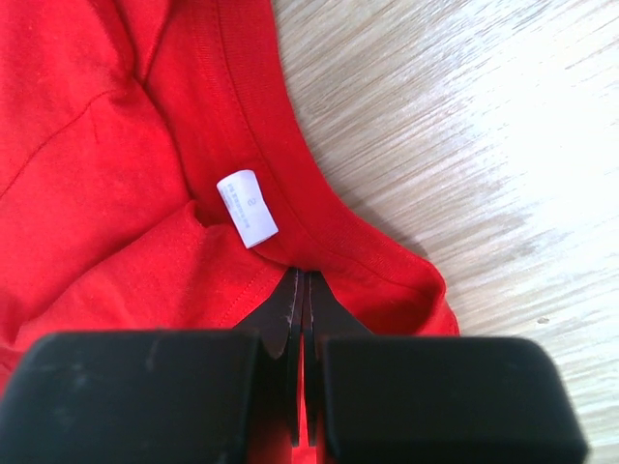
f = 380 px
Sliding the red cloth near 136,101 straight sideways out of the frame, which way is the longer trip, right or left?
right
Would the red cloth near 136,101 appear on the right or left if this photo were shown mirrored?
right
